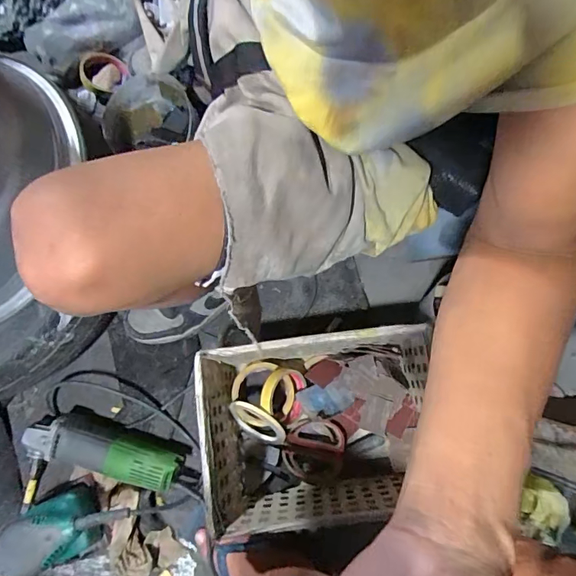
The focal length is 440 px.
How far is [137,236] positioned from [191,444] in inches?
20.20

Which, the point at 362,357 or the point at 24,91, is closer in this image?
the point at 24,91

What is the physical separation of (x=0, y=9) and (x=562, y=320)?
3.632ft

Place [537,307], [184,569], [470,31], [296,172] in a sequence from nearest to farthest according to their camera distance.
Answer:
[470,31]
[537,307]
[296,172]
[184,569]

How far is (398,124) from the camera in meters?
0.267

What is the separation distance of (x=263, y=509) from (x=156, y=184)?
0.493 metres

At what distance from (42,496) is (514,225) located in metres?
0.772

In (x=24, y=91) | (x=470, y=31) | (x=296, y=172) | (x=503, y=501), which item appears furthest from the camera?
(x=24, y=91)

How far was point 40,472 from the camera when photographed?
0.698 m

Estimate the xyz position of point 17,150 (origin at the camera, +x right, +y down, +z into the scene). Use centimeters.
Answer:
(-31.5, -16.1, 51.1)

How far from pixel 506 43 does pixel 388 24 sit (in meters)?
0.099

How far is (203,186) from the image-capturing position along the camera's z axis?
324 millimetres

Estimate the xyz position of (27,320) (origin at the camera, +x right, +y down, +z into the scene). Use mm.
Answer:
(-351, 44, 591)

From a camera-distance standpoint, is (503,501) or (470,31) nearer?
(470,31)

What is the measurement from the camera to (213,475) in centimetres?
57.5

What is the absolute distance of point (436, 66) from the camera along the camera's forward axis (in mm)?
232

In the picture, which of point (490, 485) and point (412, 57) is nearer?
point (490, 485)

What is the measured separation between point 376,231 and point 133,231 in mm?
227

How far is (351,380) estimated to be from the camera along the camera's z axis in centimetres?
68.9

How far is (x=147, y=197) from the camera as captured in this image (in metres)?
0.306

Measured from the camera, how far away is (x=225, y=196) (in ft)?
1.071

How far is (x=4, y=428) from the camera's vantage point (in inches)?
28.22

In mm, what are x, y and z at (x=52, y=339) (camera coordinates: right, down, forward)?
(-333, 73, 619)
